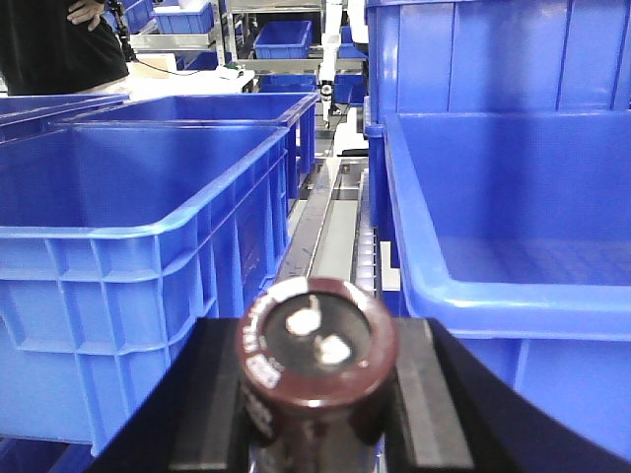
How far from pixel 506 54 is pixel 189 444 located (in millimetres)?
609

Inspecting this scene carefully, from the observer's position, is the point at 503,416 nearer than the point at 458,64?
Yes

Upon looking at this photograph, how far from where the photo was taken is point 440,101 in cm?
61.7

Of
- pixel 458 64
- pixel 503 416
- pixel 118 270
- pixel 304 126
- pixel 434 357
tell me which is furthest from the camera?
pixel 304 126

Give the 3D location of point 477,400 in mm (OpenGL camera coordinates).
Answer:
(26, -29, -78)

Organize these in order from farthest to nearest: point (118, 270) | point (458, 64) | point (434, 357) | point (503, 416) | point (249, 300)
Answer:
point (458, 64) > point (249, 300) > point (118, 270) > point (434, 357) > point (503, 416)

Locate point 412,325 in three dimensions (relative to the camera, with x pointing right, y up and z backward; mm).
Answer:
(21, -22, -104)

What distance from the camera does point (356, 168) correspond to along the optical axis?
105.5 cm

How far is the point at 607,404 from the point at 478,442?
17.1 centimetres

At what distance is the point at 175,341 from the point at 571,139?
503 millimetres

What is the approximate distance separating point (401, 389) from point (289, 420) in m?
0.021

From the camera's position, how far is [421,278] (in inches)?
7.88

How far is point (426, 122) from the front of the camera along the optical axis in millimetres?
594

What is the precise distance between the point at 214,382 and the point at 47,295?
0.782ft

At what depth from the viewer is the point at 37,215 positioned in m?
0.583

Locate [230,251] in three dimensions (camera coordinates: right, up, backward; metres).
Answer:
(-0.069, -0.026, -0.392)

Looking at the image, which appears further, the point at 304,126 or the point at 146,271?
the point at 304,126

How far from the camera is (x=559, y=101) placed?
59.1cm

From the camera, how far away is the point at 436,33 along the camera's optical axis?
58.7 centimetres

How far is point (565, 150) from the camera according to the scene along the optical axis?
58.2cm

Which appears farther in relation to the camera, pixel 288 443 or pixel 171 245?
pixel 171 245

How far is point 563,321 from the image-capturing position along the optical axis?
183 mm

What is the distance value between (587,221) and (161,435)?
0.641 m
